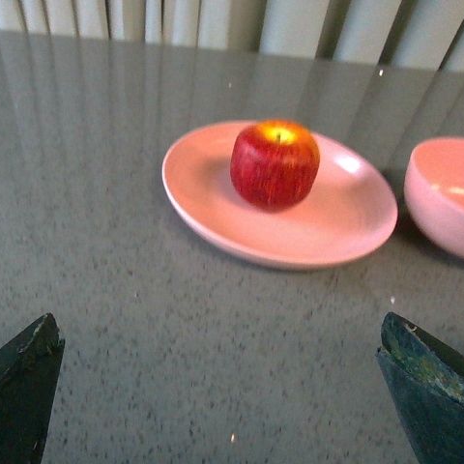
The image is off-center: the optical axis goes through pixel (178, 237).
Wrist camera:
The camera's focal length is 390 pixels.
> Please provide the x, y, z coordinates, in centimeters, of the apple in a frame centered at the closed fingertips of the gripper and aligned with the camera (x right, y down, z forward).
6.2, -8.1, 17.7
